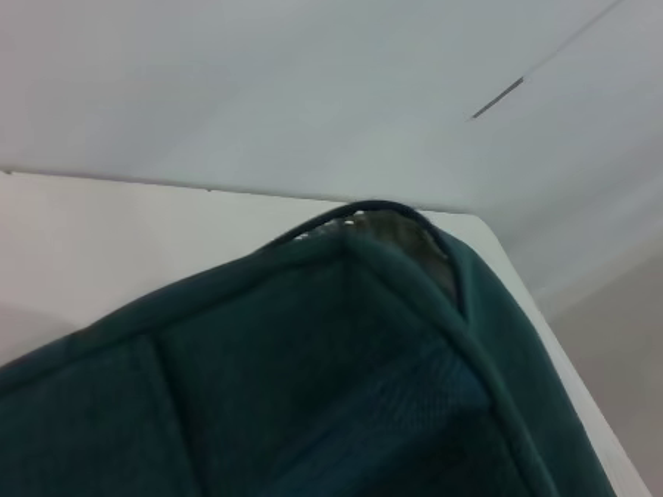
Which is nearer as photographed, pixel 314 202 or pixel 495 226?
pixel 314 202

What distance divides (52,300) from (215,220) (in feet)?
0.451

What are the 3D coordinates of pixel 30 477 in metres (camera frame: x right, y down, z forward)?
(-0.106, 0.081, 0.326)

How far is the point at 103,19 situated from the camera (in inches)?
13.91

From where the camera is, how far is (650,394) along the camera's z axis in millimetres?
1646

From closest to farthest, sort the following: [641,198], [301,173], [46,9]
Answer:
[46,9] < [301,173] < [641,198]

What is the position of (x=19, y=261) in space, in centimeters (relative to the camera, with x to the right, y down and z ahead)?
(-13.4, 0.6, 39.3)

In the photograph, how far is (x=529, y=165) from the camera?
30.12 inches

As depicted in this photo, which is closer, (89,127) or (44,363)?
(44,363)

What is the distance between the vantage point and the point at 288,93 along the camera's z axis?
46.8 centimetres

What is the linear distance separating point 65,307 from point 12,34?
0.121m

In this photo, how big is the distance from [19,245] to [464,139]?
34.3 cm

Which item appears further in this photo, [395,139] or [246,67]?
[395,139]

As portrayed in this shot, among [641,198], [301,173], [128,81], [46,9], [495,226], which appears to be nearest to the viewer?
[46,9]

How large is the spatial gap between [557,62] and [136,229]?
30.4 cm

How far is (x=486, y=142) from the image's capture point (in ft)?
2.184

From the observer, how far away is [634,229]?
4.132ft

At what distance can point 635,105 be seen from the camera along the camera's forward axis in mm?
746

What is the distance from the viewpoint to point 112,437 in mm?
334

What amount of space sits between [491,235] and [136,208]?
1.401ft

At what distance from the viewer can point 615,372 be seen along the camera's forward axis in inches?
66.09

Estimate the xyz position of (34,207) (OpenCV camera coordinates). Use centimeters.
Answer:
(-13.6, -1.9, 41.7)

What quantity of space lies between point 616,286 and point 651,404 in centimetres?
22.3
